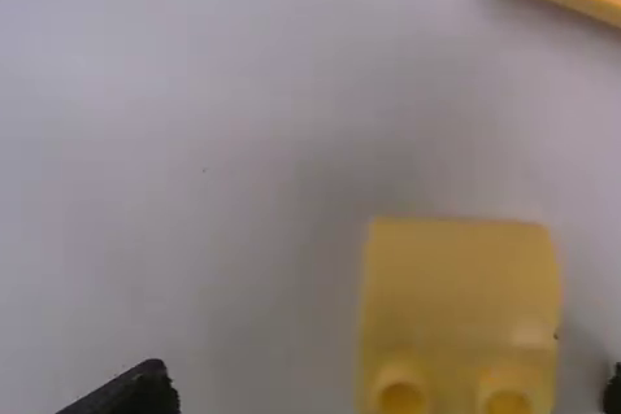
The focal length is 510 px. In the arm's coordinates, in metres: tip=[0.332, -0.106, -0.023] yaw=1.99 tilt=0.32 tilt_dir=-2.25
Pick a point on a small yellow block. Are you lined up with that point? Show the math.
Small yellow block: pixel (459, 293)
Where the gripper would land: (387, 389)
Offset right in the picture ≈ 0.013 m
Offset up in the picture ≈ 0.024 m
Picture right, in the arm's axes = (cos(yaw), sin(yaw)) = (cos(1.99), sin(1.99)) = (-0.407, 0.913)
Picture up, in the arm's axes = (-sin(yaw), cos(yaw)) = (-0.913, -0.407)
Move = offset right × picture right + offset up × picture up = 0.013 × (-0.407, 0.913) + 0.024 × (-0.913, -0.407) = (-0.027, 0.002) m
New position = tip + move = (0.332, -0.106) + (-0.027, 0.002) = (0.305, -0.104) m
Distance to move = √((-0.027)² + 0.002²) = 0.027 m
Lined up (within 0.02 m)? 0.027 ≥ 0.02, so no
